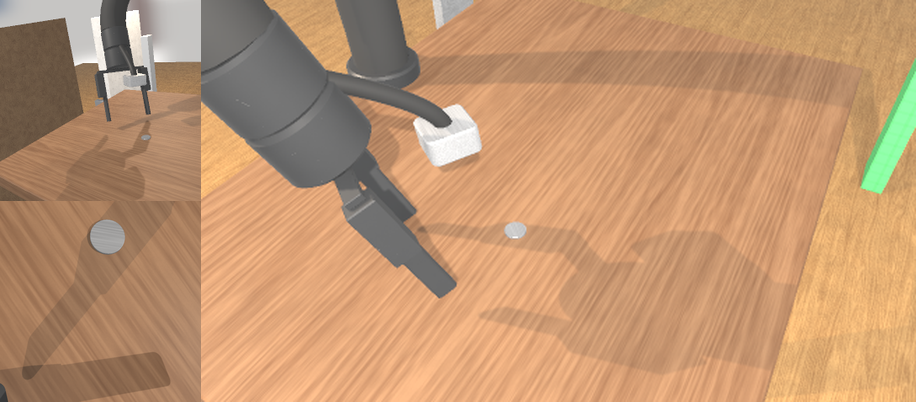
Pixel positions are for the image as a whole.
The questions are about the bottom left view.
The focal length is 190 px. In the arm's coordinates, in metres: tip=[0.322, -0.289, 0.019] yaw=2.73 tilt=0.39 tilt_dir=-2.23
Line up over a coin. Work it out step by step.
Coin: at (107, 237)
Going straight down, the gripper lands at: (110, 382)
Gap right in the picture: about -0.001 m
Gap up in the picture: about 0.085 m
Picture right, in the arm's axes = (cos(yaw), sin(yaw)) = (cos(2.73), sin(2.73)) = (-0.916, 0.400)
Picture up, in the arm's axes = (-sin(yaw), cos(yaw)) = (-0.400, -0.916)
Move = gap right * picture right + gap up * picture up = -0.001 * (-0.916, 0.400) + 0.085 * (-0.400, -0.916) = (-0.033, -0.078) m
New position = tip + move = (0.322, -0.289) + (-0.033, -0.078) = (0.289, -0.367) m
Distance to move = sqrt((-0.033)^2 + (-0.078)^2) = 0.085 m
Lined up already (within 0.02 m)? 0.085 >= 0.02, so no
